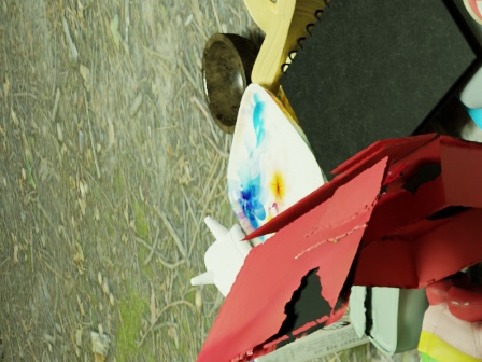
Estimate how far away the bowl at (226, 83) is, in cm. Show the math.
Edge pixels: (245, 36), (222, 129)
Real span ≈ 11.6 cm
Apparent span = √((245 - 222)² + (129 - 36)²) = 96 px
Focal length ≈ 990 px
Depth = focal length · real span / apparent span = 990 · 11.6 / 96 = 119.6 cm
